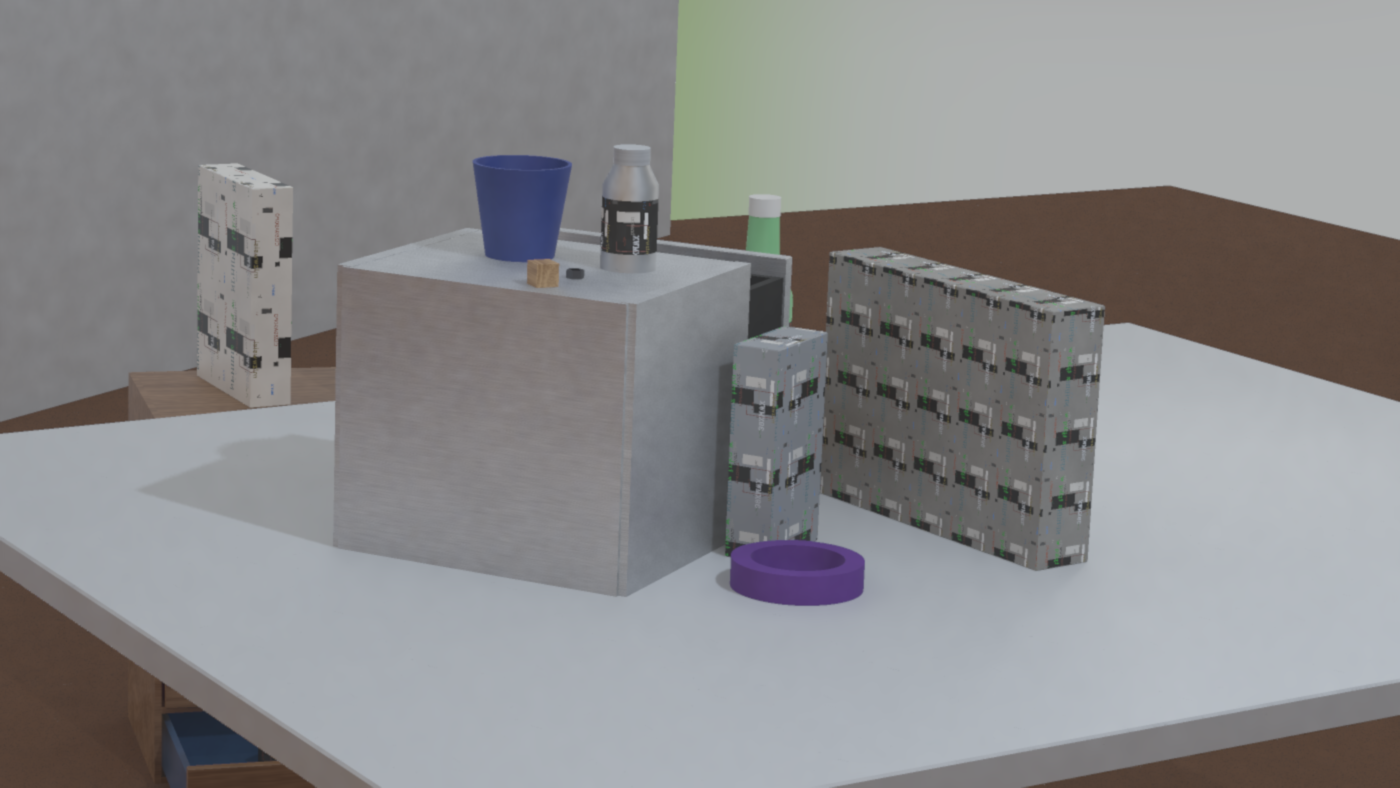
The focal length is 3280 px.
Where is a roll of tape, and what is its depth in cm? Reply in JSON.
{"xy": [797, 572], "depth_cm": 257.4}
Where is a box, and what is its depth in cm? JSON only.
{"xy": [962, 404], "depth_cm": 274.7}
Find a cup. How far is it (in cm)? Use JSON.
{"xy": [521, 204], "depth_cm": 265.7}
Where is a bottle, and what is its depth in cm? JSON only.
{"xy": [629, 212], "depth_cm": 263.5}
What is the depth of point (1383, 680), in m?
2.439
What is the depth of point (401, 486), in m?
2.640
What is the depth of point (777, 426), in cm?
266.0
